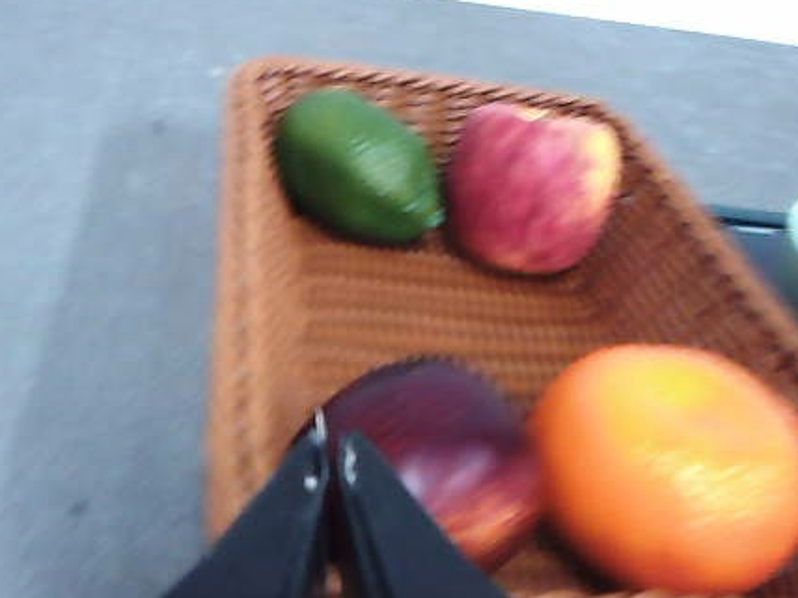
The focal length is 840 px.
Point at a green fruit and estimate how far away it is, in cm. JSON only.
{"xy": [360, 164], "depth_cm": 35.1}
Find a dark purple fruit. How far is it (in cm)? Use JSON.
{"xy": [439, 453], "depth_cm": 20.8}
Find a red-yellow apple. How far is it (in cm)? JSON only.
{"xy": [532, 187], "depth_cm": 33.8}
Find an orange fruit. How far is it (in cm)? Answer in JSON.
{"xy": [675, 466], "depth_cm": 22.0}
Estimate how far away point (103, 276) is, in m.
0.350
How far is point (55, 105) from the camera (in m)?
0.461
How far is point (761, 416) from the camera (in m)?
0.235
